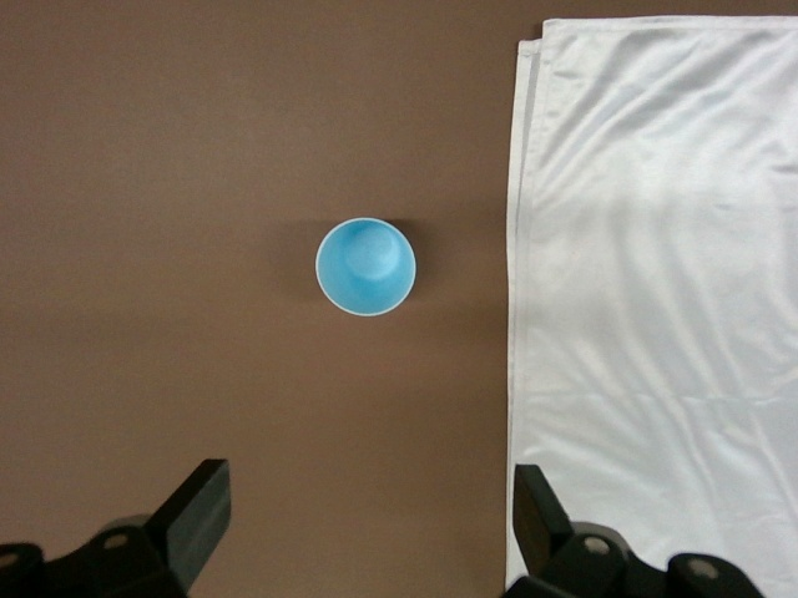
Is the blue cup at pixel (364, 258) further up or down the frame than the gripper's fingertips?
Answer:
In the frame, the blue cup at pixel (364, 258) appears further up.
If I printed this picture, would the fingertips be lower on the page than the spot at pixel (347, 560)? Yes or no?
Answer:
No.
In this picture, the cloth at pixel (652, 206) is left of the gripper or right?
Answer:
From what I can see, right.
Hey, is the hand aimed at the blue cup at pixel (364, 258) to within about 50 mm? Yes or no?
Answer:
no
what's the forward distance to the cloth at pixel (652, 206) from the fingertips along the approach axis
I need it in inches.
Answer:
Approximately 11 in.
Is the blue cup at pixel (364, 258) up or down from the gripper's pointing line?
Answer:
To aim directly at the blue cup at pixel (364, 258), the end effector must shift, in its own frame, up.
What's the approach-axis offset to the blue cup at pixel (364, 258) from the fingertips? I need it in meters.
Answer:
The blue cup at pixel (364, 258) is 0.29 m ahead.
